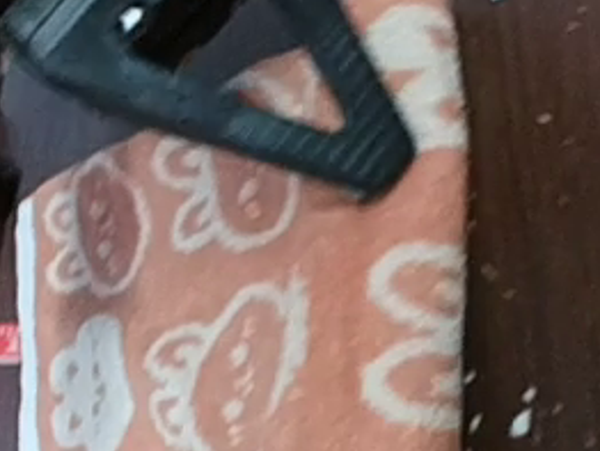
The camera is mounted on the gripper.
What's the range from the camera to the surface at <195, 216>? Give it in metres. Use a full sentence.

The surface at <195, 216> has a depth from the camera of 0.228 m.

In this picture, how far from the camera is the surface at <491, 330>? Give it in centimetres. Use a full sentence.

The z-distance from the camera to the surface at <491, 330> is 15.6 cm.

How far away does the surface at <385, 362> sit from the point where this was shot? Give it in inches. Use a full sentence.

The depth of the surface at <385, 362> is 6.0 in.

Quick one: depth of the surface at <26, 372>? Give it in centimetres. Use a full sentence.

The surface at <26, 372> sits 29.2 cm from the camera.

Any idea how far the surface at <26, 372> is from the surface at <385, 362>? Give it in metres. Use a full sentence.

A straight line from the surface at <26, 372> to the surface at <385, 362> would be 0.190 m long.

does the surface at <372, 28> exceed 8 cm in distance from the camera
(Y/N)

Y

